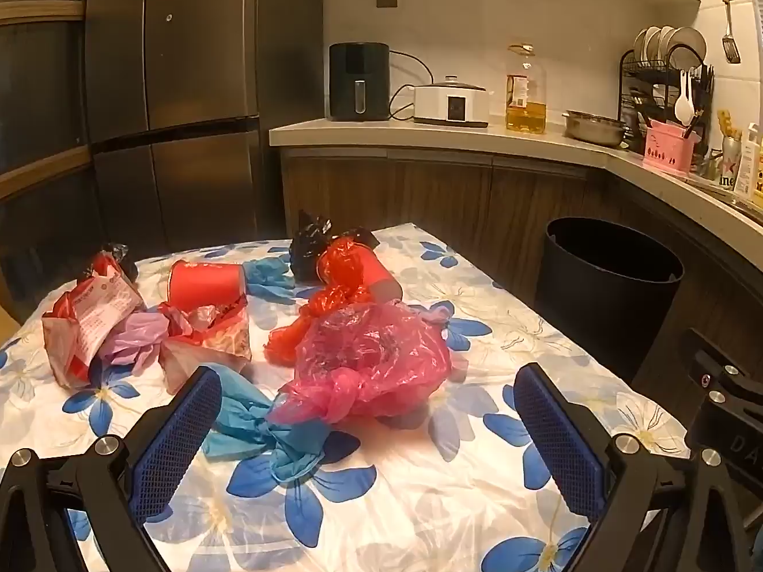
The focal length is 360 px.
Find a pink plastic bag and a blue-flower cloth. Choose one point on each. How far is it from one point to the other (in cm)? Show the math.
Pink plastic bag: at (366, 359), depth ≈ 24.6 cm
Blue-flower cloth: at (430, 523), depth ≈ 19.4 cm
Difference across the image ≈ 11.6 cm
Depth difference = 24.6 − 19.4 = 5.2 cm
Distance = √(difference across the image² + depth difference²) = √(11.6² + 5.2²) = 12.7 cm
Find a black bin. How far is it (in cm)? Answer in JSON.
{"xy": [609, 281], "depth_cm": 34.4}
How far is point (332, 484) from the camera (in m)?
0.220
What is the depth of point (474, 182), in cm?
94.6
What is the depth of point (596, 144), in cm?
107.2
